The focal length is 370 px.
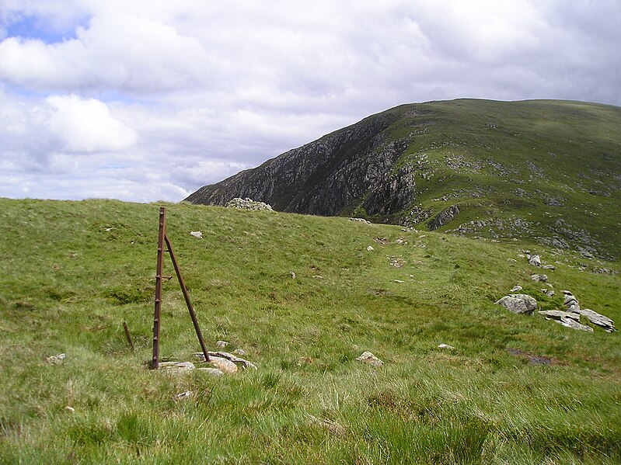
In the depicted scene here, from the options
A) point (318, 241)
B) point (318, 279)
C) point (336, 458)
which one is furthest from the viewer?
point (318, 241)

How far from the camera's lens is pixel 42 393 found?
586 cm

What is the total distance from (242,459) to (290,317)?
14.4 m

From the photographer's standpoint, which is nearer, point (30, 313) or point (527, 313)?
point (30, 313)

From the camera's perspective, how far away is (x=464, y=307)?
22641mm

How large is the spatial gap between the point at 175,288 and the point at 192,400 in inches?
628

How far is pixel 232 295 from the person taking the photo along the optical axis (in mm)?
21128

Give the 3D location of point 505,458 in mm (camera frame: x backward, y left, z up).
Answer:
(-3941, -2089, -2425)

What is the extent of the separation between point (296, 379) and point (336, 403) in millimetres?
2959

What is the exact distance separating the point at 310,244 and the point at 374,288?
926 centimetres

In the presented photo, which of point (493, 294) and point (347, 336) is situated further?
point (493, 294)

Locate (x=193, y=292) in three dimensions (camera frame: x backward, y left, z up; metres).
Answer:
(-20.57, 6.50, -3.35)

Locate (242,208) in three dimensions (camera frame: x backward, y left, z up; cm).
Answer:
(-4342, 805, 281)

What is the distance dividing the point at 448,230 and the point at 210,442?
71.6 m

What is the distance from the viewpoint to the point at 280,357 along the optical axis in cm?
1261

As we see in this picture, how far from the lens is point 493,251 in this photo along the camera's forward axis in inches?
1511

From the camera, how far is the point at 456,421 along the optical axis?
16.0 feet

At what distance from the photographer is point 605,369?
47.4ft

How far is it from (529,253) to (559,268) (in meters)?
5.35

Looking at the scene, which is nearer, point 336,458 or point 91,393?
point 336,458

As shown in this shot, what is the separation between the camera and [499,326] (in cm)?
1941

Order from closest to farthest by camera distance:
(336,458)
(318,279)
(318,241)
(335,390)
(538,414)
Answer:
(336,458) → (538,414) → (335,390) → (318,279) → (318,241)

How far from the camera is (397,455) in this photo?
12.8ft
